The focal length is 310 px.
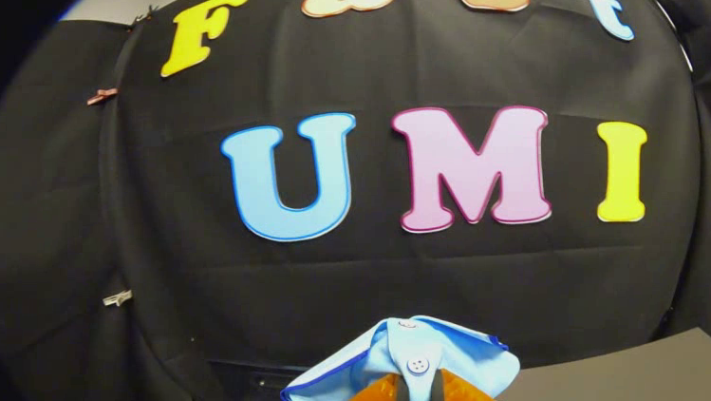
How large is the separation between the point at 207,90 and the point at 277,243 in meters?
0.50

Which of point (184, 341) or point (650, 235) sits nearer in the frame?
point (650, 235)

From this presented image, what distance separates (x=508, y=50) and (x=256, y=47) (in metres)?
0.61

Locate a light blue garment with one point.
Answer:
(398, 354)

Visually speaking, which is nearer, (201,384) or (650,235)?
(650,235)

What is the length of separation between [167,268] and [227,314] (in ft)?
0.79

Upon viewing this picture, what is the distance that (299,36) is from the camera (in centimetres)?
66.8

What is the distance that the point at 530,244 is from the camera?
0.65 metres

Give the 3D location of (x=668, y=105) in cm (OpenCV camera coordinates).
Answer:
(84.4, -37.6, 50.4)

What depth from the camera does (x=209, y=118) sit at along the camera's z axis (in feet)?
2.35

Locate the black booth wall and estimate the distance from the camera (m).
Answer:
[426, 277], 0.695 m

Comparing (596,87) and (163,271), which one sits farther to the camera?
(163,271)

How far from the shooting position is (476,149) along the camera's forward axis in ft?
2.13

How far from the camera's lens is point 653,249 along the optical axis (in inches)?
22.32

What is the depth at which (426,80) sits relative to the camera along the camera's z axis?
0.65 metres

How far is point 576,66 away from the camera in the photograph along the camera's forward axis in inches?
22.65

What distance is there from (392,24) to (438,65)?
171mm

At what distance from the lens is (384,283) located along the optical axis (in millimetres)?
710

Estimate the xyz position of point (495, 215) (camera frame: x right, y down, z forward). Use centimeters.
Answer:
(31.6, 3.3, 66.0)
